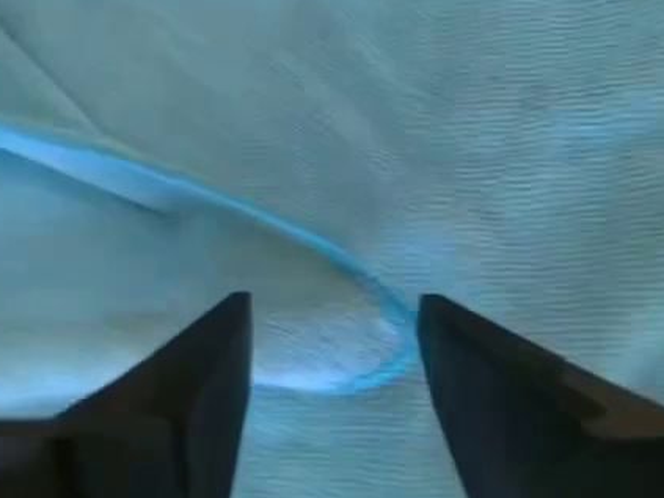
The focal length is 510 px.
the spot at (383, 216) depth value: 16.1 cm
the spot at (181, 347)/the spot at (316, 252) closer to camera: The spot at (181, 347)
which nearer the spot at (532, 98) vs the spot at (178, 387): The spot at (178, 387)
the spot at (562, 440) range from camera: 6.8 cm
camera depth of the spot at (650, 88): 15.9 cm
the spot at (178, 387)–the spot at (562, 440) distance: 5.1 cm
